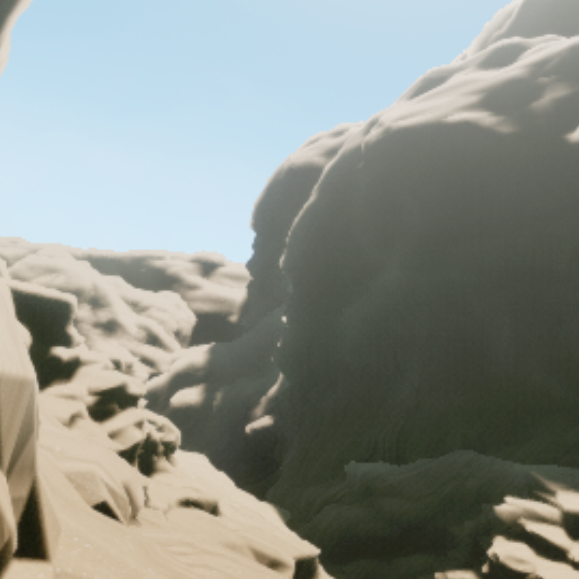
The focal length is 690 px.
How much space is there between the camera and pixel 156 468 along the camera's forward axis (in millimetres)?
13562

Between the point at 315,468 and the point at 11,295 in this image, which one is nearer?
the point at 11,295

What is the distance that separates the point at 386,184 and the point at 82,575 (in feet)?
152

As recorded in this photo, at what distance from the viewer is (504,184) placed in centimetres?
4000

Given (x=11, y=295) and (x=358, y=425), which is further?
(x=358, y=425)

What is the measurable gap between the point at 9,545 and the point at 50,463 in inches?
97.3

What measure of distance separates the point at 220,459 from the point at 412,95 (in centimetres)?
3806

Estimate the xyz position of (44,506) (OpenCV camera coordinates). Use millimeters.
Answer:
(-1101, 976, 2917)

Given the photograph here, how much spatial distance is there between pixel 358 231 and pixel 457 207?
38.4 ft

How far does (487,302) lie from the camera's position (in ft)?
124

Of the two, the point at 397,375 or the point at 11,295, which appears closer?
the point at 11,295

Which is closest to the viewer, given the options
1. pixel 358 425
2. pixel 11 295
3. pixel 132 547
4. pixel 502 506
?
pixel 132 547

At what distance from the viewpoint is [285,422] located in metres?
58.3

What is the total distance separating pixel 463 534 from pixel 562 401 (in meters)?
10.9

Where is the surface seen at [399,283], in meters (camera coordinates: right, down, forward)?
(6.39, -0.31, 44.47)

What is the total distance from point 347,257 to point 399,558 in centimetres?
3095

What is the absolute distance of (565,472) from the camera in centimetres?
2432

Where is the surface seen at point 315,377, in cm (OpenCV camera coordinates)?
(161, 695, 5447)

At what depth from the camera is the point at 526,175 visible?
3934 cm

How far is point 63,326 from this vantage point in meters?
12.5

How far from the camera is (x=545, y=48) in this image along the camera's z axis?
159 ft

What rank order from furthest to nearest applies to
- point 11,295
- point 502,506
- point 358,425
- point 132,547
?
point 358,425 → point 502,506 → point 11,295 → point 132,547

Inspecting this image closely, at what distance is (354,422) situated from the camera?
47.1m
